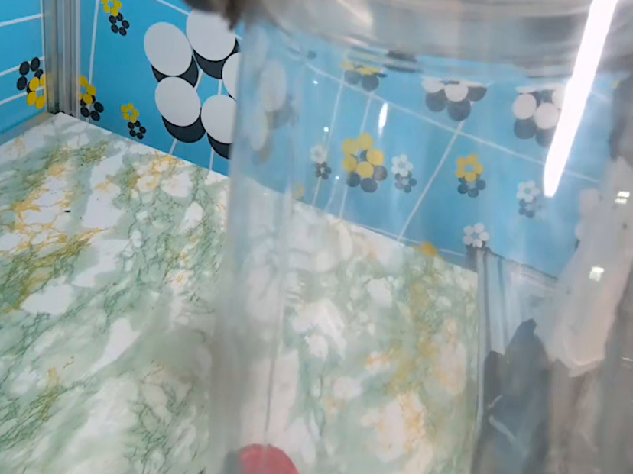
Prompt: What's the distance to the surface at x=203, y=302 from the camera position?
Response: The depth is 62.8 centimetres.

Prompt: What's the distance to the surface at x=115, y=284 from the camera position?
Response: The depth is 61.7 centimetres.

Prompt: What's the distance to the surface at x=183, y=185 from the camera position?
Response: The depth is 79.2 centimetres.

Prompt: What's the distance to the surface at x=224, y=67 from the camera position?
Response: The depth is 78.4 centimetres.

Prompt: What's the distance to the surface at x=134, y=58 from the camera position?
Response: The depth is 81.2 centimetres.

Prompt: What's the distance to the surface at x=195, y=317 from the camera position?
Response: The depth is 60.9 centimetres.

